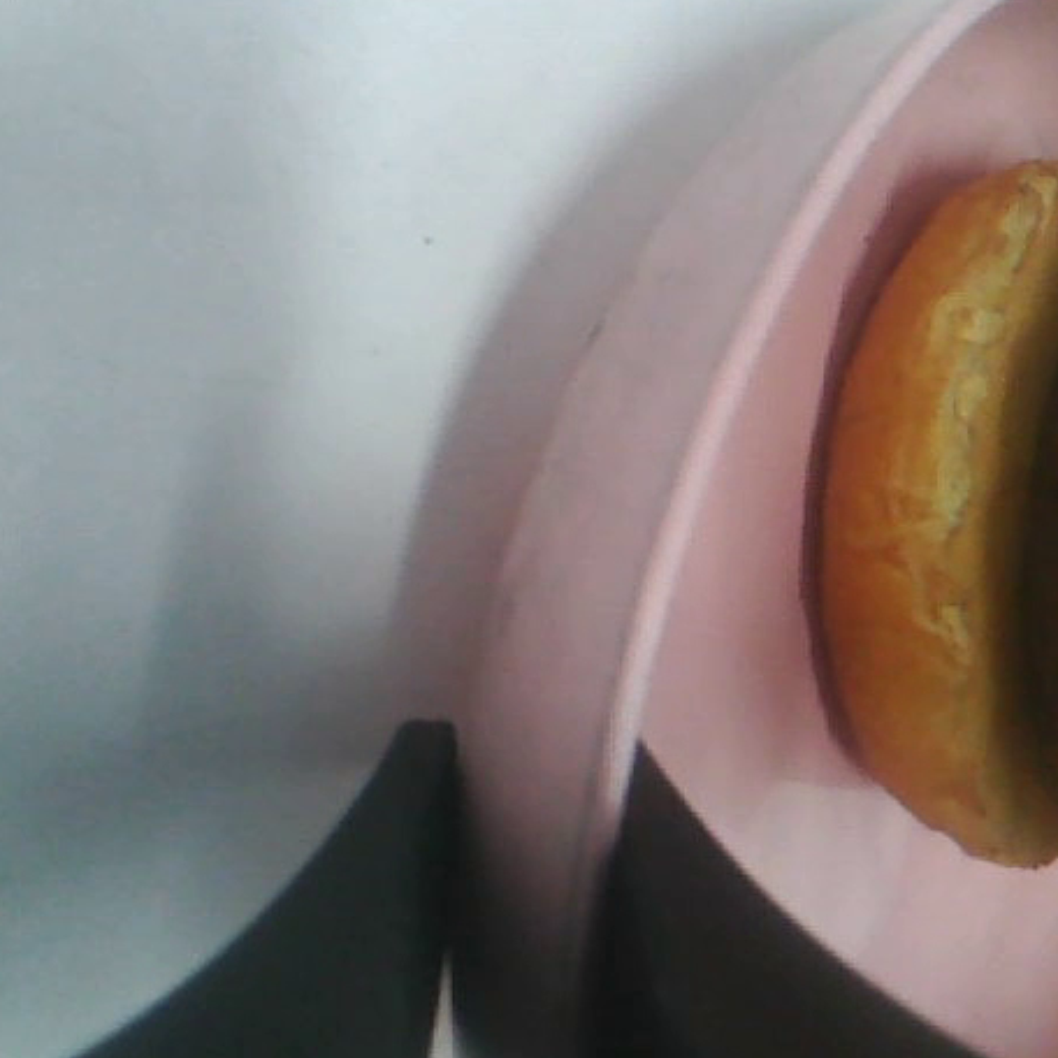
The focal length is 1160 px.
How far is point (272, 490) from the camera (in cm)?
11.4
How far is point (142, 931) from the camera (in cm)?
11.1
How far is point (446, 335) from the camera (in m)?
0.125
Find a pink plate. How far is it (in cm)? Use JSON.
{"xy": [650, 616], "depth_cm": 8.4}
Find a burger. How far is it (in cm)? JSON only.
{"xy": [1031, 504], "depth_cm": 13.2}
